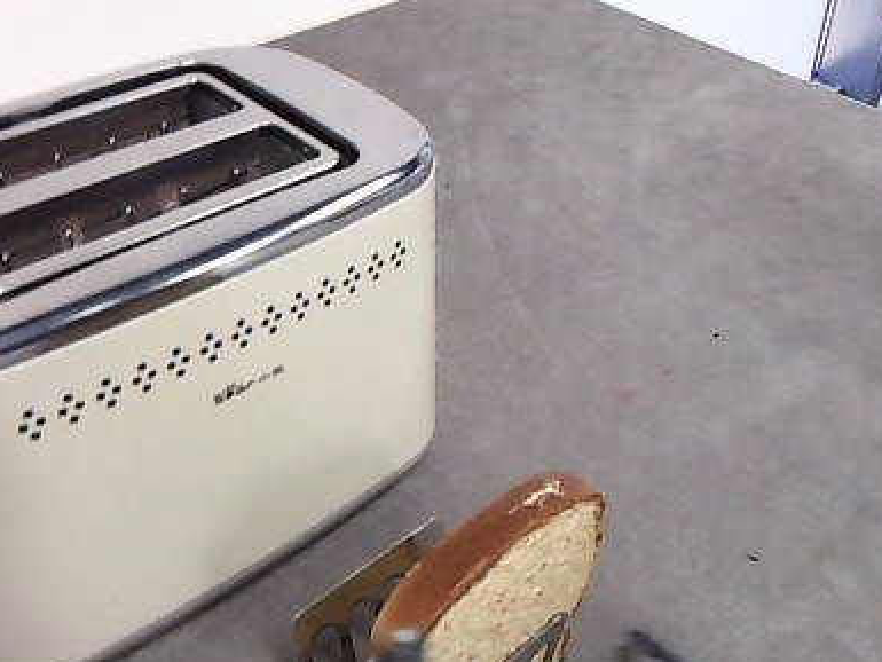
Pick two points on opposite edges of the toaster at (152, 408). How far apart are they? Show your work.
Physical size: about 22.3 cm
Endpoints: (55, 95), (211, 596)
Size in pixels = sqrt((211 - 55)^2 + (596 - 95)^2) = 525 px
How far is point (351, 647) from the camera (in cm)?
45.9
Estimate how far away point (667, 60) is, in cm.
95.9
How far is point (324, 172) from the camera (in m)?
0.409
